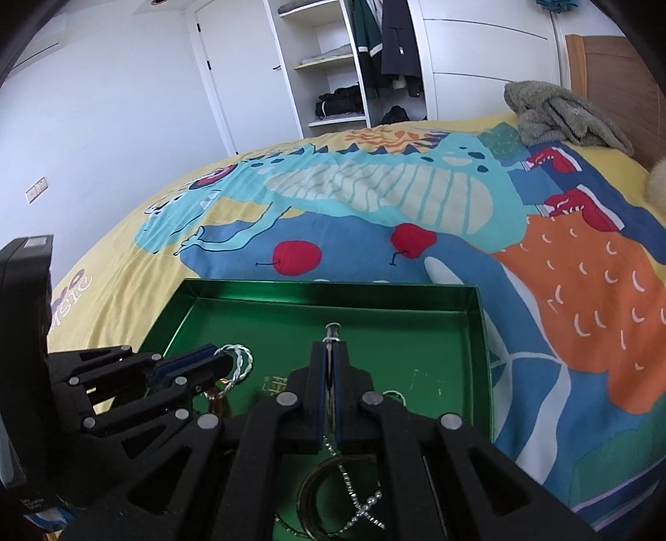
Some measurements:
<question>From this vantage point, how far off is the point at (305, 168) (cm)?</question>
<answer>53.4 centimetres, roughly.</answer>
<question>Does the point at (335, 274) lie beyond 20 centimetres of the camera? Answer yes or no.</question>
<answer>Yes</answer>
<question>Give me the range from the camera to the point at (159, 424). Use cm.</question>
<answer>Somewhere near 8.2 centimetres.</answer>
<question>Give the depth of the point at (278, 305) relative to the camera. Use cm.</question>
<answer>Maybe 24.7 centimetres.</answer>
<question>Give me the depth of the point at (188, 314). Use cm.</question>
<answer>Its depth is about 26.5 centimetres.</answer>
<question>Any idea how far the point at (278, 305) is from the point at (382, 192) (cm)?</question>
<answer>Approximately 23.1 centimetres.</answer>
